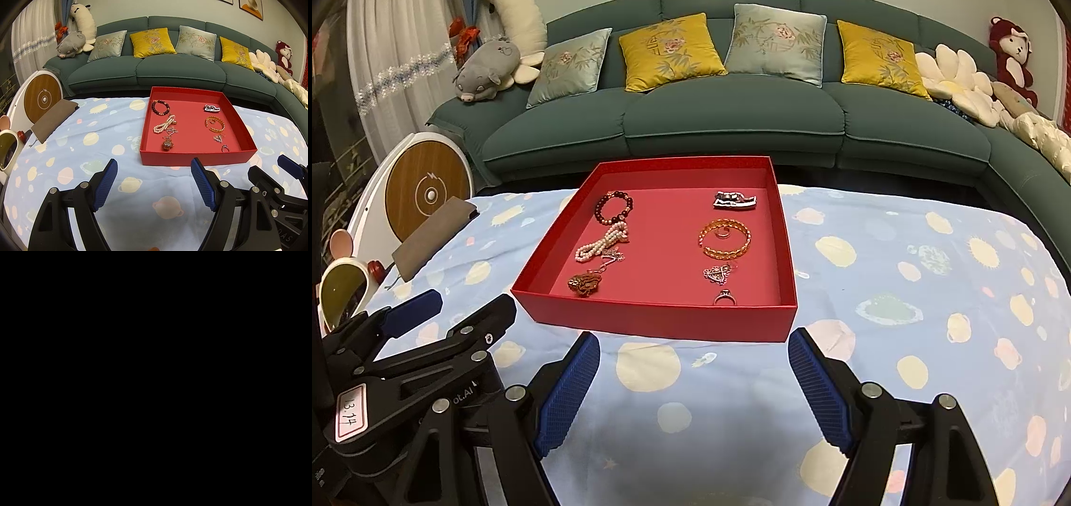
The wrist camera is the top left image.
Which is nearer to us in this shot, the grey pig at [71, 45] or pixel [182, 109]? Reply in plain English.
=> The grey pig at [71, 45] and pixel [182, 109] differ in depth, and the closer of them is pixel [182, 109].
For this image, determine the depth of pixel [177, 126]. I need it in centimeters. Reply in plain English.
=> From the lens, pixel [177, 126] is about 29.8 centimeters away.
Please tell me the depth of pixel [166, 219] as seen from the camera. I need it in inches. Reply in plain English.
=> The depth of pixel [166, 219] is 5.9 inches.
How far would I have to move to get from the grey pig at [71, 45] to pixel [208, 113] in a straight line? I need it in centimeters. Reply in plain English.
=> The grey pig at [71, 45] and pixel [208, 113] sit about 128.4 centimeters from each other.
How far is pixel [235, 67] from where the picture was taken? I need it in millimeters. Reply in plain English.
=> Pixel [235, 67] is at a depth of 810 millimeters.
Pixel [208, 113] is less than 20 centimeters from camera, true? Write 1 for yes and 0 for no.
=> 0
